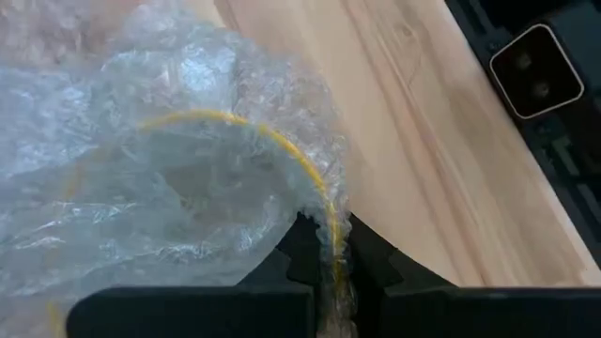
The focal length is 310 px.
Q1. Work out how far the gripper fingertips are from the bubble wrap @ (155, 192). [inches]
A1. It's 3 inches.

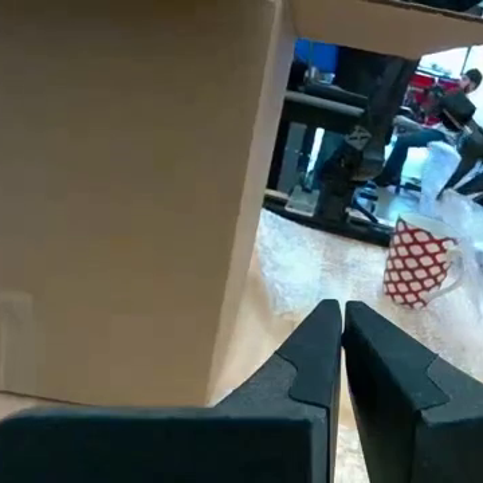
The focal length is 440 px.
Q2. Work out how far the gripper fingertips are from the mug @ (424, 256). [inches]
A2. It's 16 inches.

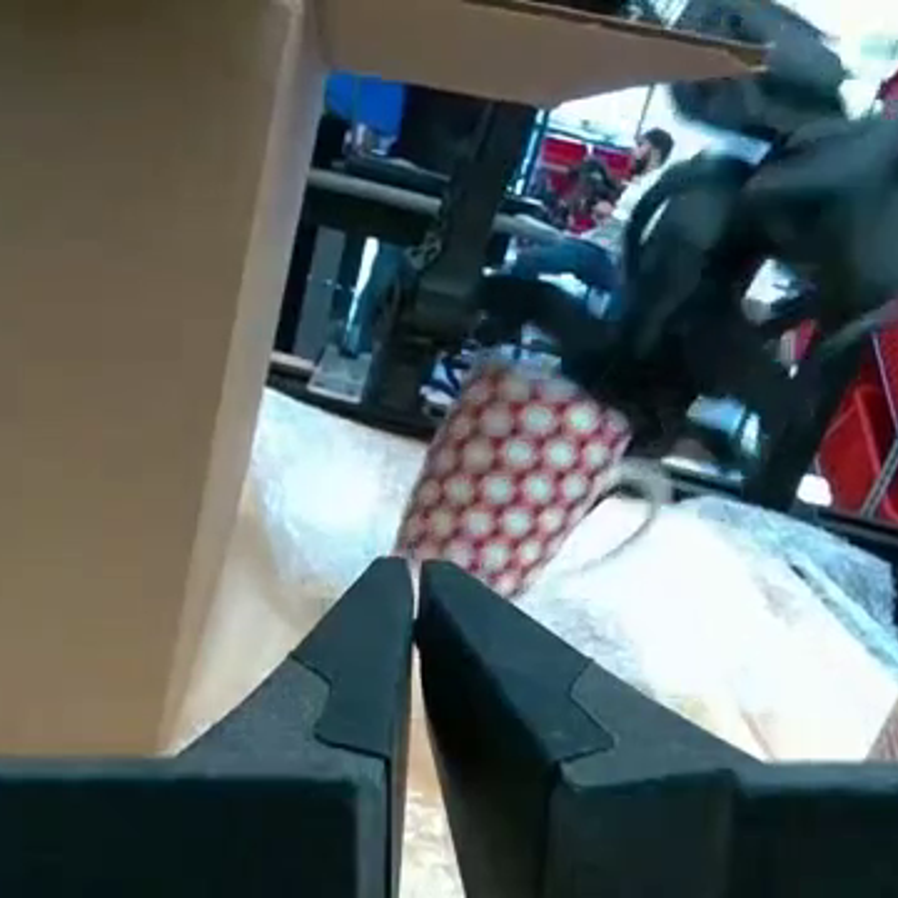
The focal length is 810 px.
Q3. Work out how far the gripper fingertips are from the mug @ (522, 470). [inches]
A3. It's 11 inches.

